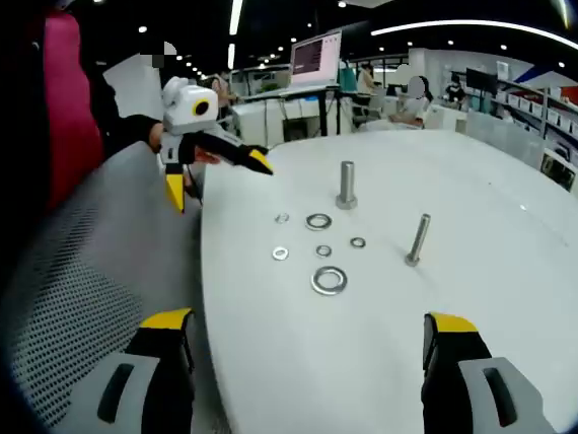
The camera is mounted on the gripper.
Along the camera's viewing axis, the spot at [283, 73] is 397 cm out.
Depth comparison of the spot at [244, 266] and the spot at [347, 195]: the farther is the spot at [347, 195].
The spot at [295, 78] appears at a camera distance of 86 cm.
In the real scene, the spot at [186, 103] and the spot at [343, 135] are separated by 57 cm, point to point.
